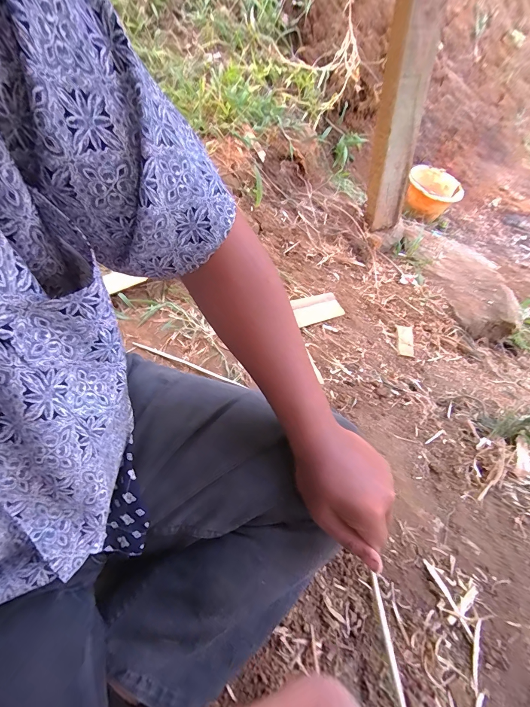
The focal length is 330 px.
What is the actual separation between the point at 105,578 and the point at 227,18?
69.19 inches

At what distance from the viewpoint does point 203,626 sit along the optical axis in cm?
32.3

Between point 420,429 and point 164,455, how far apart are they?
18.79 inches

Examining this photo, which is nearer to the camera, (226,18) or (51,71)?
(51,71)

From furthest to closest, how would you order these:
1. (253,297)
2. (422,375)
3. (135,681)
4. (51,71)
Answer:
(422,375) → (135,681) → (253,297) → (51,71)

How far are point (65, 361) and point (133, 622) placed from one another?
0.300 meters

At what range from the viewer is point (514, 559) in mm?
503

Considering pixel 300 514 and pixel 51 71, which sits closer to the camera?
pixel 51 71

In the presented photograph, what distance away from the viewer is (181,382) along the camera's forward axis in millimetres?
414

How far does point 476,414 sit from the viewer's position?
666mm

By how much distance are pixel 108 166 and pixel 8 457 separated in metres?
0.201

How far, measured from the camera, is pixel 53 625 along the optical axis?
0.278 metres

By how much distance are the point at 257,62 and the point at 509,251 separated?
5.836ft

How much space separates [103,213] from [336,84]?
1.606 m

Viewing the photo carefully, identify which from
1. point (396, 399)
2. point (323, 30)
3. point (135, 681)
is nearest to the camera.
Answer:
point (135, 681)

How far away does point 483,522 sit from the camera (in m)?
0.531

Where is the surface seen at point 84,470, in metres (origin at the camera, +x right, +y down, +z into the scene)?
(-0.128, 0.084, 0.231)

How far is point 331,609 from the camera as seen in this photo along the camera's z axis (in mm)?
399

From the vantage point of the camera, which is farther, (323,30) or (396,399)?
(323,30)

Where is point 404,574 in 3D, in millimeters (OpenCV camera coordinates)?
(189, 299, 441)

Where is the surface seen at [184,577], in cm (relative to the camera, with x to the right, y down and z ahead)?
(-8.4, 23.3, 33.8)

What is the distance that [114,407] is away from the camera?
251mm

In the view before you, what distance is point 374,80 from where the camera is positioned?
1.486 m
